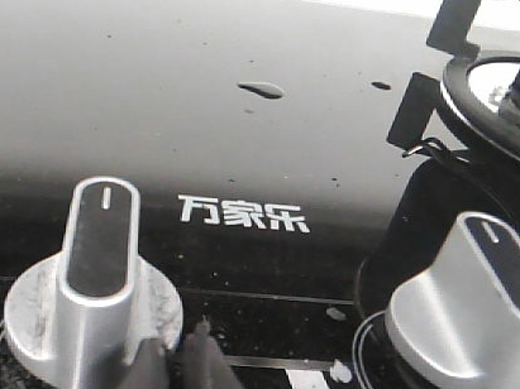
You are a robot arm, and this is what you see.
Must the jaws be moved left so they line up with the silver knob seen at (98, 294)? yes
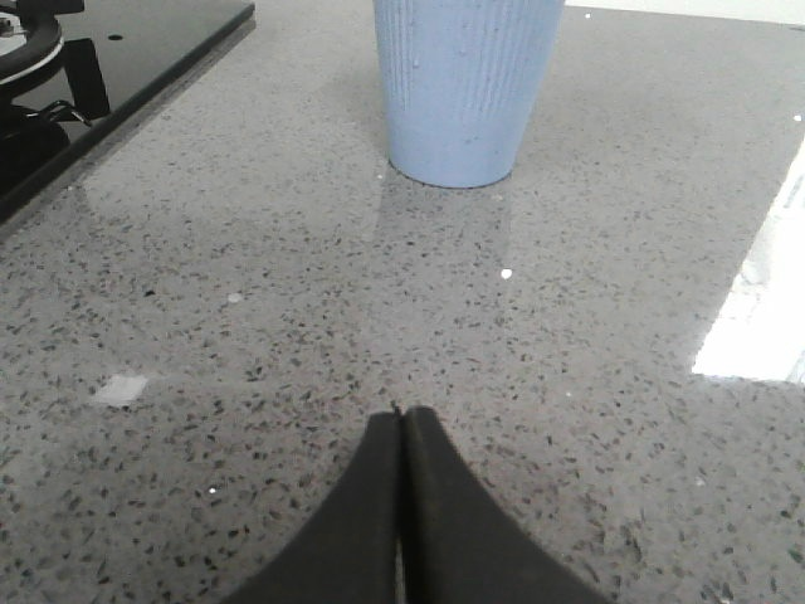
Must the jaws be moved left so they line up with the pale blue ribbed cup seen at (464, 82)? no
